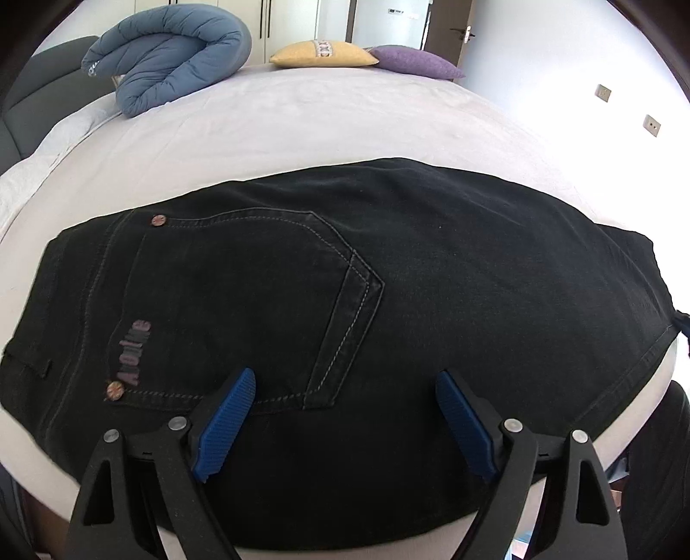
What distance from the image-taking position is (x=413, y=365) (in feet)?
0.388

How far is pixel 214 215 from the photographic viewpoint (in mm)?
164

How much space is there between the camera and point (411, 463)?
0.094 meters

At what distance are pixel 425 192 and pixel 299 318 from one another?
0.440 ft

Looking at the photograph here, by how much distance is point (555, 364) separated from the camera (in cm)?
11.8

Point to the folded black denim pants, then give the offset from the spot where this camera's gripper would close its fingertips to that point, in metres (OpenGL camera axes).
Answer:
(345, 276), offset (0.000, 0.044, -0.013)

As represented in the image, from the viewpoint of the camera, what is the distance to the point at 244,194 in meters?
0.174

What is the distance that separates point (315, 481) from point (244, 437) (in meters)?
0.036

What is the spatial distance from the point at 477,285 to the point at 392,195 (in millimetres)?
89

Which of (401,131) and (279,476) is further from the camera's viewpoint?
(401,131)

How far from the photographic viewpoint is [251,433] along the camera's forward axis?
0.097 m

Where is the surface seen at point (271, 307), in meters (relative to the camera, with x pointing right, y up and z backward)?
(-0.038, -0.007, -0.131)

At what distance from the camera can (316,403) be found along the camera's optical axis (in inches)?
4.19

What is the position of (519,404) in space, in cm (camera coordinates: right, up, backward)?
(9.0, -5.7, -10.7)

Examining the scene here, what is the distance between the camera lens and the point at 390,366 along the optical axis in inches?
4.62

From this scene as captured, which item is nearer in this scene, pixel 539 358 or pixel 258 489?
pixel 258 489

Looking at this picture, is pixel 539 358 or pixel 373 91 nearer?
pixel 539 358

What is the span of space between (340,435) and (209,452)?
5.6 centimetres
